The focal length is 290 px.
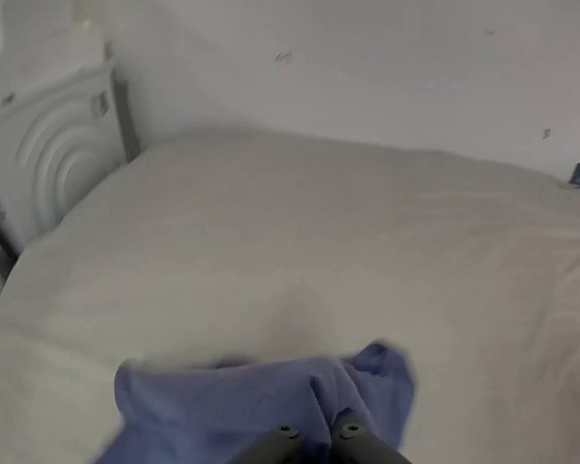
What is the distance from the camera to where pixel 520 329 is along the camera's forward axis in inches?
12.69

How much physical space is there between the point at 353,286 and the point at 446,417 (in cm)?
21.8

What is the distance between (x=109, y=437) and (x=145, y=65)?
1163mm

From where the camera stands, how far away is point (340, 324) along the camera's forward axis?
13.82 inches

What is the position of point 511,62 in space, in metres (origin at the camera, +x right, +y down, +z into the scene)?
(0.699, -0.614, 0.677)

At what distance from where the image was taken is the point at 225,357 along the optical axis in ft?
1.044

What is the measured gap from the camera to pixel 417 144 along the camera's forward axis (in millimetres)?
938

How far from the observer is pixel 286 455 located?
6.6 centimetres

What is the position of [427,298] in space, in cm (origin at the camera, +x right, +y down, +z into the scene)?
(20.0, 9.2, 37.9)

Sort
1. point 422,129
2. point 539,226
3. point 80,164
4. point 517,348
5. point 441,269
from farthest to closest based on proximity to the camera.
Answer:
point 422,129, point 80,164, point 539,226, point 441,269, point 517,348

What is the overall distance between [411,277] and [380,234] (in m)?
0.109

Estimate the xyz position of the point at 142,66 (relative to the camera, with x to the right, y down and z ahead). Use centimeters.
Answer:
(-56.7, -65.2, 92.5)

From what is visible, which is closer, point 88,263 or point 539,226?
point 88,263

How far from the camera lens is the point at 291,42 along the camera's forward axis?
82.6 centimetres

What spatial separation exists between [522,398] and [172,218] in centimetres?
65.5

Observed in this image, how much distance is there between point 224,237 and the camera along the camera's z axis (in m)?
0.497

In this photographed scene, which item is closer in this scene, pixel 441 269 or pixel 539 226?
pixel 441 269

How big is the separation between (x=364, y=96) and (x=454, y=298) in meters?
0.752

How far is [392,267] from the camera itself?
0.431 meters

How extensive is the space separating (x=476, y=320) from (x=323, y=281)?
0.771 feet

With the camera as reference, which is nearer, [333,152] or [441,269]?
[441,269]

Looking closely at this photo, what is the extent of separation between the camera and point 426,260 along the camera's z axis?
44.3 centimetres

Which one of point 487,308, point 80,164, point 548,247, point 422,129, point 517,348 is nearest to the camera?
point 517,348
